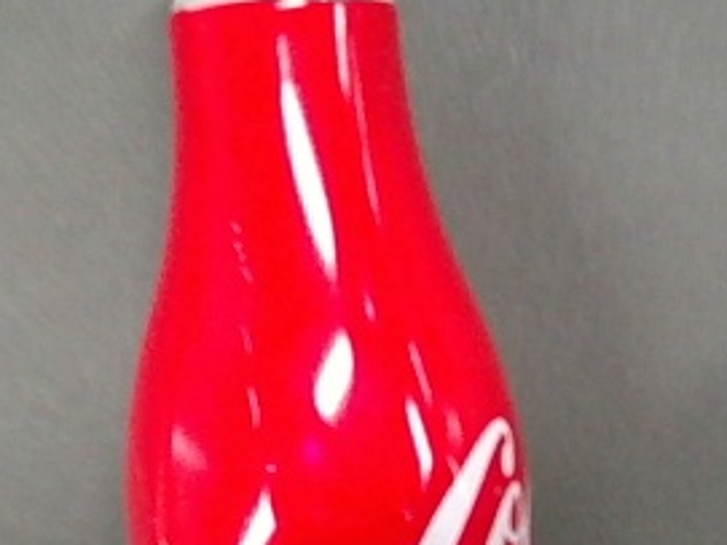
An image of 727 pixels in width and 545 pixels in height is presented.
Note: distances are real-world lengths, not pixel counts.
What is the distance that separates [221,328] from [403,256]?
0.068ft

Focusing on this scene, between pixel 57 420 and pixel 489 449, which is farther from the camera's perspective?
pixel 57 420

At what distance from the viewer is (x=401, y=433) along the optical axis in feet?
0.35

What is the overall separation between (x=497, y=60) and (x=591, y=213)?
0.092 feet

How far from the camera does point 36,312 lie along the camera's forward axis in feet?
0.54

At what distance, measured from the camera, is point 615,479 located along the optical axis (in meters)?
0.17

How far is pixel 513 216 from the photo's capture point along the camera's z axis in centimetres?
16.5

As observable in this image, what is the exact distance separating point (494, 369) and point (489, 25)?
0.07m

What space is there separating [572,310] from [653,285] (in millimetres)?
14

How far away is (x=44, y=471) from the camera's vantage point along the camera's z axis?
16.7 cm

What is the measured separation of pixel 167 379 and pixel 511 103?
78 mm

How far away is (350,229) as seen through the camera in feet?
0.36

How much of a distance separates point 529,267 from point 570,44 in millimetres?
35

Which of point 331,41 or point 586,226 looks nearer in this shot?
point 331,41

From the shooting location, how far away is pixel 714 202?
0.544 ft

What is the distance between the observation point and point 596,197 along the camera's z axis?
0.17 metres

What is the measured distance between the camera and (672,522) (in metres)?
0.17

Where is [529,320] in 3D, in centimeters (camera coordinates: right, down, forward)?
(2.7, 0.8, 16.6)

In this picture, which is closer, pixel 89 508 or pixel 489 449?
pixel 489 449

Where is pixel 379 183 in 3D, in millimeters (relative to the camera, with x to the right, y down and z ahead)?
(2, -9, 112)

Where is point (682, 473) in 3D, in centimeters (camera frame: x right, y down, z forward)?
(5.4, 3.4, 16.8)
